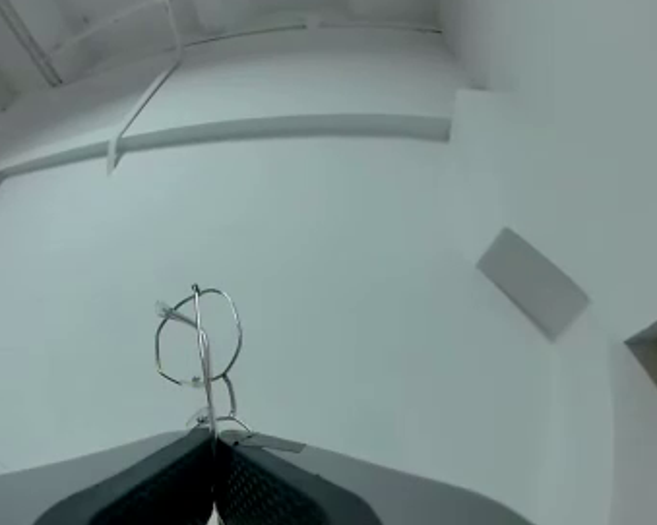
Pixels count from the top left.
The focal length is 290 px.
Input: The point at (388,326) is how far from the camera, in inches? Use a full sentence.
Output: The estimated depth of the point at (388,326) from the camera is 24in.
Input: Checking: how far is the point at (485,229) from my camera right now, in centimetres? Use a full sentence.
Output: In camera coordinates, the point at (485,229) has a depth of 75cm.
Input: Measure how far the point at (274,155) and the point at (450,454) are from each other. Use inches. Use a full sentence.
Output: The estimated distance from the point at (450,454) to the point at (274,155) is 34in.
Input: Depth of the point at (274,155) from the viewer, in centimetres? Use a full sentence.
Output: The distance between the lens and the point at (274,155) is 90cm.
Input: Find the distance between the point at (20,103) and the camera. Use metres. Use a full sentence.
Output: The point at (20,103) sits 1.65m from the camera.
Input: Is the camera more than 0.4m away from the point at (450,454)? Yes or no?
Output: yes
